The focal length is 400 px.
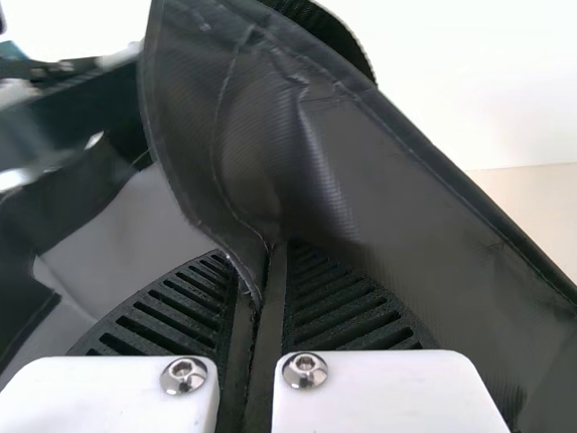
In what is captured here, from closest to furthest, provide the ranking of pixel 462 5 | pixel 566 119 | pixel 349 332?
1. pixel 349 332
2. pixel 462 5
3. pixel 566 119

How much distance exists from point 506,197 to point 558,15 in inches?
7.94

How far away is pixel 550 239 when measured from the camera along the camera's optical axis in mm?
357

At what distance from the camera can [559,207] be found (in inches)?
14.37

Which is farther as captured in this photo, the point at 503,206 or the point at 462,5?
the point at 503,206

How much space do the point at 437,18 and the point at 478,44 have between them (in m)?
0.038

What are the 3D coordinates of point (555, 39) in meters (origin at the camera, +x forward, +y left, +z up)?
(0.272, -0.186, 0.123)

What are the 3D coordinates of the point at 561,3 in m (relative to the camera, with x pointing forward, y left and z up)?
(0.249, -0.174, 0.136)

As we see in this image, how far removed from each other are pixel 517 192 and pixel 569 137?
0.078 meters

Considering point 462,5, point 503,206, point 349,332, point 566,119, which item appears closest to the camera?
point 349,332

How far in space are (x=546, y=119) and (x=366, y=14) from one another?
18.1 cm

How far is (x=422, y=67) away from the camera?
0.352 m

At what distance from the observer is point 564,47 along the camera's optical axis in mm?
274

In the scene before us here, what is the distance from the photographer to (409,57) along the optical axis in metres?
0.349

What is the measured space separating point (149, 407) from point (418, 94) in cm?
38.6

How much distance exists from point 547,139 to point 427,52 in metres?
0.141

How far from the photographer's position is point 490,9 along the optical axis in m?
0.274

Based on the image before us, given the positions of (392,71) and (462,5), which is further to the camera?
(392,71)

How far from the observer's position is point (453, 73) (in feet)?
1.118

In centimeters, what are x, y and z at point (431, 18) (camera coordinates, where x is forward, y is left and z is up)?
(30.4, -11.1, 15.3)

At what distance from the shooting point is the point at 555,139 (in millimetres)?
355

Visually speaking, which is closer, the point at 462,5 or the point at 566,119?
the point at 462,5

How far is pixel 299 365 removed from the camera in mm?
66
